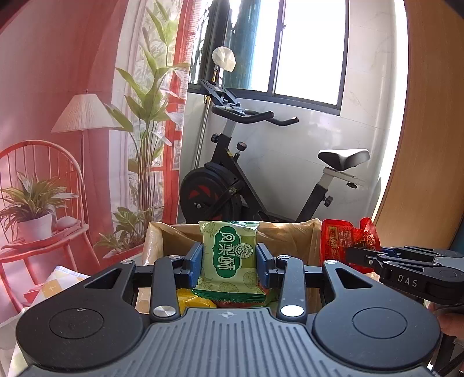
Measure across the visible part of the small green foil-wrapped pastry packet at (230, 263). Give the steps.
True size ≈ 5.0 cm
Endpoints: (229, 301), (232, 221)
Apparent size = √((232 − 229)² + (301 − 221)²) = 80 px
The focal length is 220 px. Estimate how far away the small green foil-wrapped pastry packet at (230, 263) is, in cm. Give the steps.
Distance from the camera = focal length × true size ÷ apparent size = 220 × 5.0 ÷ 80 = 13.8 cm
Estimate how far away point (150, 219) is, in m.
0.978
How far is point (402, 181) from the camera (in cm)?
46.6
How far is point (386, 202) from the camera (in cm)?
51.2
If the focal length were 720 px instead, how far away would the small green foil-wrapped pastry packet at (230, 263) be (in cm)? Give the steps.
Distance from the camera = focal length × true size ÷ apparent size = 720 × 5.0 ÷ 80 = 45.0 cm
